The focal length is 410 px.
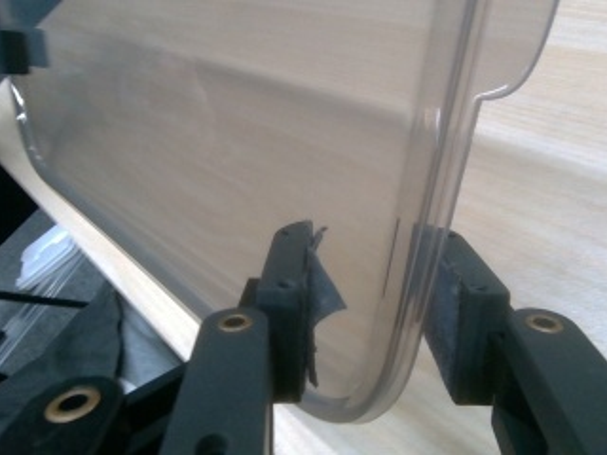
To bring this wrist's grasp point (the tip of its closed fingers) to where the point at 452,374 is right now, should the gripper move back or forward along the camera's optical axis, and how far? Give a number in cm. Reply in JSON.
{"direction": "back", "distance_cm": 3.7}

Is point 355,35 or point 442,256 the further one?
point 355,35

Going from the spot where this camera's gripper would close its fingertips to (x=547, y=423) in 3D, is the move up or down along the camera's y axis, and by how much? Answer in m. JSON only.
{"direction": "down", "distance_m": 0.019}

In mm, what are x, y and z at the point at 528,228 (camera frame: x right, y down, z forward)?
(78, 0, 138)

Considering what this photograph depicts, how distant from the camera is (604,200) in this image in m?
0.131

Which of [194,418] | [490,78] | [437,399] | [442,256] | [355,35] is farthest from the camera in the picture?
[355,35]

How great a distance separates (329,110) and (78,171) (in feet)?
0.628

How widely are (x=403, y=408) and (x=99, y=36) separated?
14.61 inches

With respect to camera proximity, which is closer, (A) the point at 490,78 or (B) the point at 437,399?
(B) the point at 437,399

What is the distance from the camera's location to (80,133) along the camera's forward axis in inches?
12.05

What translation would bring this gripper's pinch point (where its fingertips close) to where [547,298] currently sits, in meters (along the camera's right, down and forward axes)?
(0.062, 0.016, 0.015)

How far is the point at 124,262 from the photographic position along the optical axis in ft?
0.747

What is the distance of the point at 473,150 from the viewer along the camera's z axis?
0.525 feet

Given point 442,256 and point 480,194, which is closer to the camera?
point 442,256

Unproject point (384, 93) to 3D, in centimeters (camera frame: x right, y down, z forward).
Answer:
(3.7, -6.1, 18.5)

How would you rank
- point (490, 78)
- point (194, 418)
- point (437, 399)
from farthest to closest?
point (490, 78) > point (437, 399) > point (194, 418)

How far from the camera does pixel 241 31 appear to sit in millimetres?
262

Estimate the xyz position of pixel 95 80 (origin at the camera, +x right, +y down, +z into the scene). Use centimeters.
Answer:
(-15.9, -11.3, 32.4)

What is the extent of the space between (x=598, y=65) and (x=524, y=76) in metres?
0.026

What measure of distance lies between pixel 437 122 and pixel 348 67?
0.197 ft

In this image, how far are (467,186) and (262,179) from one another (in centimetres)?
9.9

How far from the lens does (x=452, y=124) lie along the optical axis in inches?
6.45

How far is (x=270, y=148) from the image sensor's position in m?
0.212

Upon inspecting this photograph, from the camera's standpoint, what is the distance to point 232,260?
0.199 m

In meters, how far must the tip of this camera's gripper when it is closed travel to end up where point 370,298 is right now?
0.049

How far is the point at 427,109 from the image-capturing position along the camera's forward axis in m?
0.171

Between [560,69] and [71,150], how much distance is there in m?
0.307
